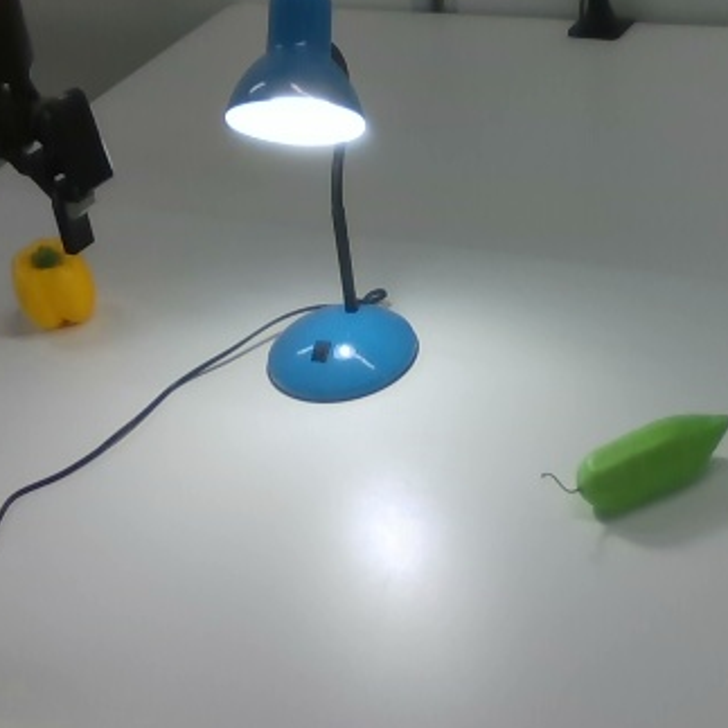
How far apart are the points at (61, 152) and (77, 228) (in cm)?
5.6
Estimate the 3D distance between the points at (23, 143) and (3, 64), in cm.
5.2
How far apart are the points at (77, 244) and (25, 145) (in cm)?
6.7
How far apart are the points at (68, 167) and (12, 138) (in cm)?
4.2
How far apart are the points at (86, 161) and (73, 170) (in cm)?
2.1
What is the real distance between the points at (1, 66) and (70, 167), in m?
0.069
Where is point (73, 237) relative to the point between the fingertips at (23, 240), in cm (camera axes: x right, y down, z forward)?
4.0, 0.0, -3.2
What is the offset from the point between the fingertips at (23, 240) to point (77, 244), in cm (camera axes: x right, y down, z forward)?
4.3, 0.4, -3.1
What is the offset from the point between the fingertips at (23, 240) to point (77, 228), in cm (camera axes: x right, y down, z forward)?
4.5, -0.5, -3.8
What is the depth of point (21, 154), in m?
0.817
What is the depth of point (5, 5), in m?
0.788
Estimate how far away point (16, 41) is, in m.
0.800
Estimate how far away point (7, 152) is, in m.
0.818
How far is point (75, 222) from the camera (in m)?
0.838
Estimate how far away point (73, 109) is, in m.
0.805
